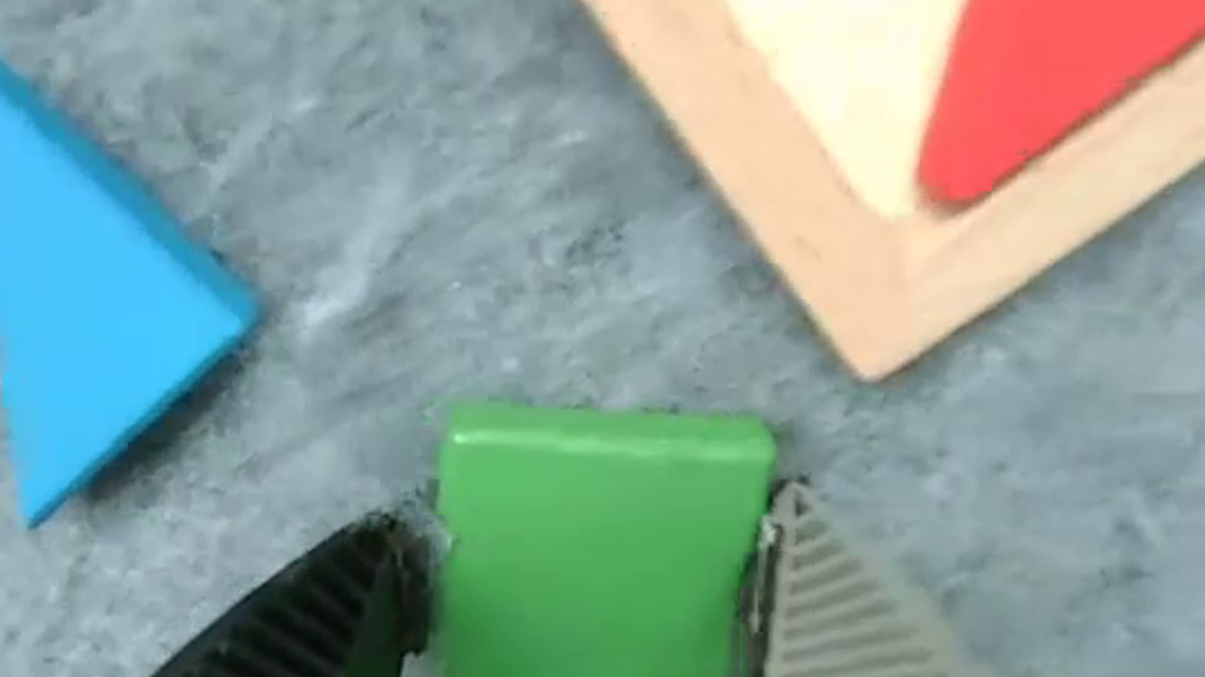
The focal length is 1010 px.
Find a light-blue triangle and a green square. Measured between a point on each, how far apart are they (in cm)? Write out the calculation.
Light-blue triangle: at (84, 295), depth ≈ 9.7 cm
Green square: at (601, 552), depth ≈ 11.3 cm
Offset in the image plane ≈ 5.8 cm
Depth offset = 11.3 − 9.7 = 1.6 cm
Straight-line distance = √(offset in the image plane² + depth offset²) = √(5.8² + 1.6²) = 6.0 cm
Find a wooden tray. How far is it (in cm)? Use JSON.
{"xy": [758, 124], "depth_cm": 9.1}
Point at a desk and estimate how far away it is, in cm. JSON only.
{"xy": [444, 172], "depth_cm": 10.1}
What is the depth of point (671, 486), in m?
0.11
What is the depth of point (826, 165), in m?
0.09
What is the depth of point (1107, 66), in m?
0.09
